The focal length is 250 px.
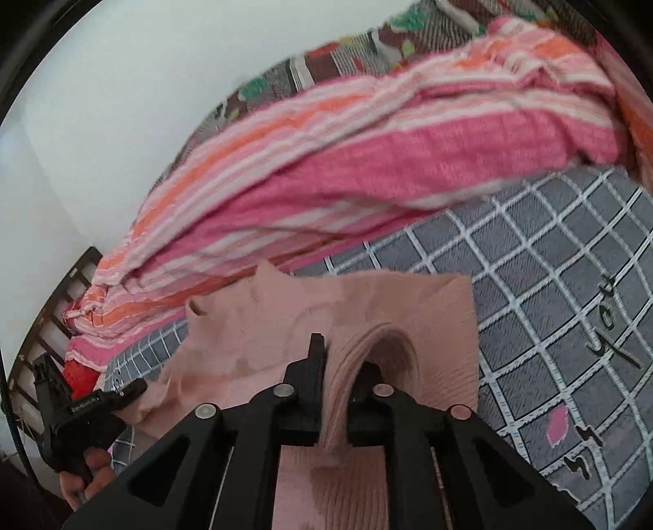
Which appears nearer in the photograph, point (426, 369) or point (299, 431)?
point (299, 431)

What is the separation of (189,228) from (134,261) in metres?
0.166

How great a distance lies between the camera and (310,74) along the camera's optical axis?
0.283 metres

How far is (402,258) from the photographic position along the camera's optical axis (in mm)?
219

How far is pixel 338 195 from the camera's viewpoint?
0.241m

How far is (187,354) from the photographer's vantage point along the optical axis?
28.6 cm

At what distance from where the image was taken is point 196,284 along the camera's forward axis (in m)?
0.350

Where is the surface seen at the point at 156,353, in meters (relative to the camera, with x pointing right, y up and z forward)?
(-0.292, -0.126, 0.335)

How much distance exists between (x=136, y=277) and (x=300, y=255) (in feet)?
1.195

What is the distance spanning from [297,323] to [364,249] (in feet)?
0.314

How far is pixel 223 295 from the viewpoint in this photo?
0.969 feet

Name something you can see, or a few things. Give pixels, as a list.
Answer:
- wooden headboard (53,310)

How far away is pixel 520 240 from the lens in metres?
0.164

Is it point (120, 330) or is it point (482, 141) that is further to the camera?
point (120, 330)

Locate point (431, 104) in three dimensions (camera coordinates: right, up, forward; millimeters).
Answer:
(101, 175, 194)

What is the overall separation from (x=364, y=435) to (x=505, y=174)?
10.08 inches

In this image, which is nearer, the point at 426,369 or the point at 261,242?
the point at 426,369

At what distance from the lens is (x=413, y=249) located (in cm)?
21.7
